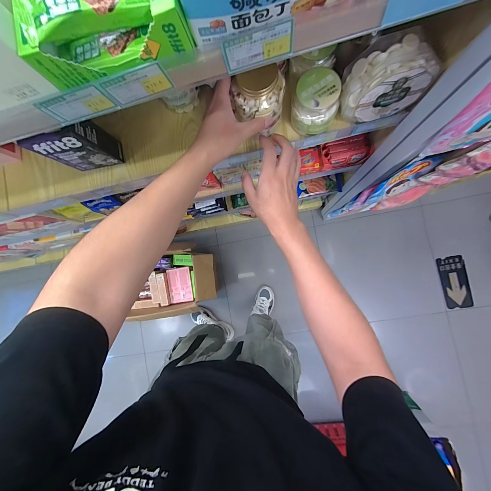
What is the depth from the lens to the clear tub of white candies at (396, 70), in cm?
38.6
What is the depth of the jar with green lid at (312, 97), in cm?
43.0
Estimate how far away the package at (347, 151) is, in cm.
66.7
